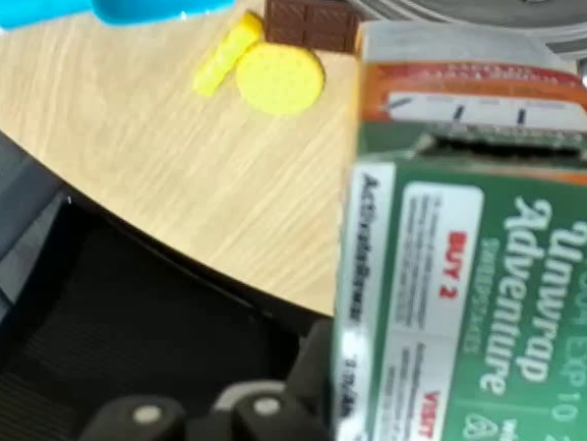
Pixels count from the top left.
[INFO] width across the round yellow cookie seen at column 280, row 69: 1.8 inches.
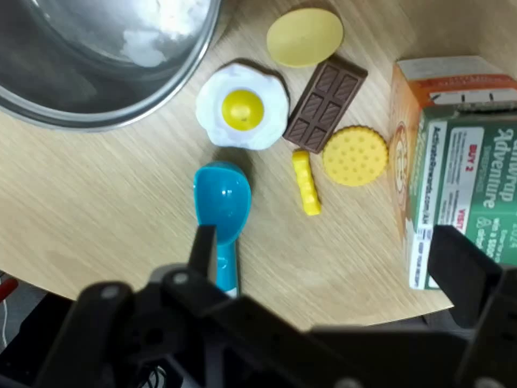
[INFO] width across the toy fried egg seen at column 241, row 112: 2.6 inches.
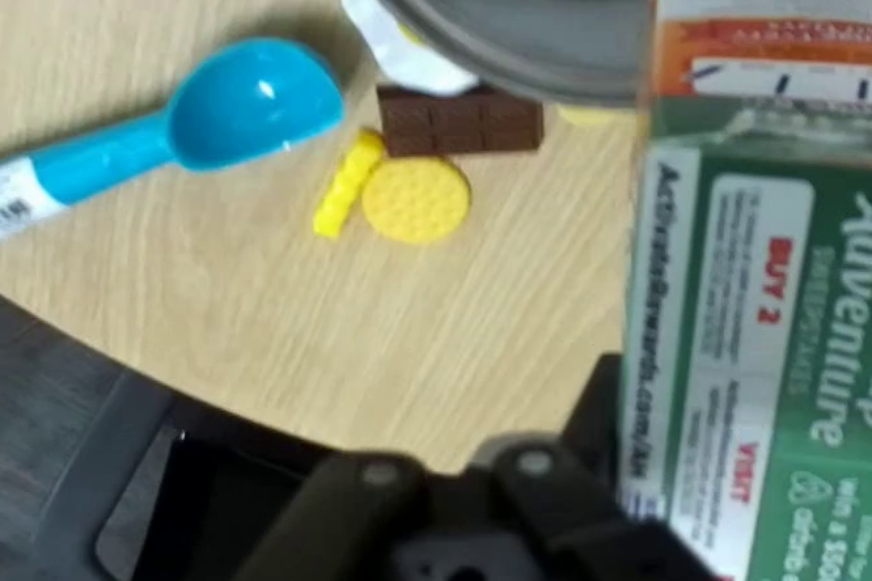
[INFO] width across the yellow disc seen at column 413, row 199: 1.9 inches.
